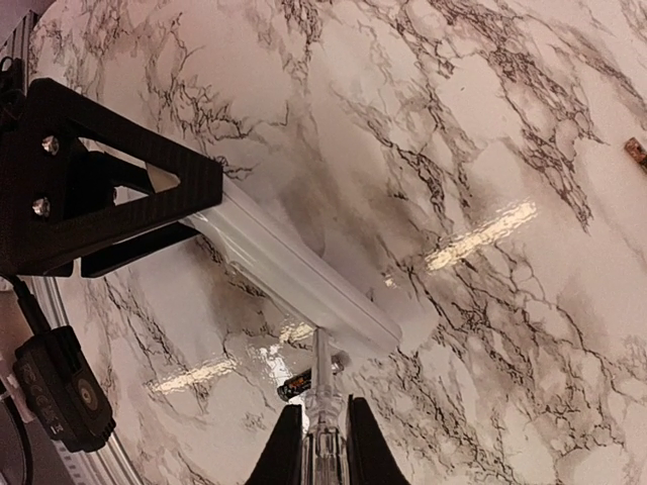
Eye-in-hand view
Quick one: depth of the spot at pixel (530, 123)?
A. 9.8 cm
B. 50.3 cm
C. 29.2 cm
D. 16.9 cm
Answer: D
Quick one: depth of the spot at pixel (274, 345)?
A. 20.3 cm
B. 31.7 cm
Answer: A
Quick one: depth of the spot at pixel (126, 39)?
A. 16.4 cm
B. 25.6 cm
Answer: B
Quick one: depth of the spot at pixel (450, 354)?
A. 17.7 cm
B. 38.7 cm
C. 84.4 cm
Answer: A
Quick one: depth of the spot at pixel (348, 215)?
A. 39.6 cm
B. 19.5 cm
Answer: B
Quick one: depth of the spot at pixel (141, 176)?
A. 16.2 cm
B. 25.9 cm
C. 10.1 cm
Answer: A
